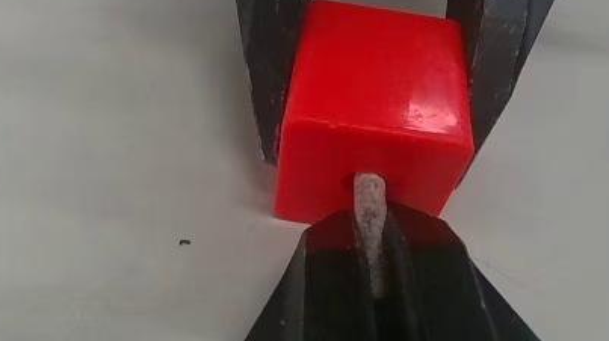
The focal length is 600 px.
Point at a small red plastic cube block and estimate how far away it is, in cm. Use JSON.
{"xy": [378, 103], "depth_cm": 10.1}
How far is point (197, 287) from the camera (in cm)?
11.0
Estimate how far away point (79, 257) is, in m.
0.110
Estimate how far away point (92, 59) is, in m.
0.138
